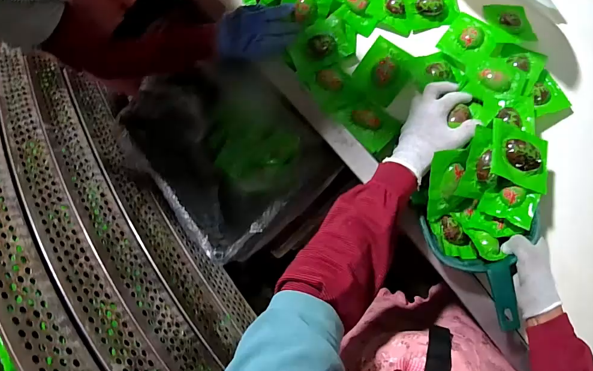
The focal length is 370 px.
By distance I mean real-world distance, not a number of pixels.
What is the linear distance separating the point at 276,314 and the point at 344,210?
0.490ft

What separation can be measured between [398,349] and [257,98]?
1.980 feet

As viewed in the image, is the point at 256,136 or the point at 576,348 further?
the point at 256,136

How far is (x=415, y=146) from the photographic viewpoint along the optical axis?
1.469 ft

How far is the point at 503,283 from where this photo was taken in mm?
389

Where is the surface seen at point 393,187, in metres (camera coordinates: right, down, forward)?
(0.113, 0.002, 0.424)

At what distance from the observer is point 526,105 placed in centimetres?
44.6

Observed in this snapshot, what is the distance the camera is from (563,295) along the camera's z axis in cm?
45.7

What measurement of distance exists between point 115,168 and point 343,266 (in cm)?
69.9

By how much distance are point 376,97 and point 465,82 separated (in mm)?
146

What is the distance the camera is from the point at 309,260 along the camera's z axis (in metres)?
0.379

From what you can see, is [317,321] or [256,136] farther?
[256,136]

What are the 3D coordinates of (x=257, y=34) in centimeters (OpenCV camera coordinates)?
(-7.0, -25.3, 57.9)

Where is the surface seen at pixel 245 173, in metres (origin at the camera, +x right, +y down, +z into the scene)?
(-0.117, -0.030, 0.848)

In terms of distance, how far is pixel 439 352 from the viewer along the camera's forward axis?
38.8 centimetres

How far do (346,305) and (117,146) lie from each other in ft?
2.568

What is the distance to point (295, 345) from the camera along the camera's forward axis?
0.285 metres

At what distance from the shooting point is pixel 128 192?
821mm

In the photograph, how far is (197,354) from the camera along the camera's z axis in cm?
64.0

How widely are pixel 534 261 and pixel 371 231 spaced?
20.6 centimetres
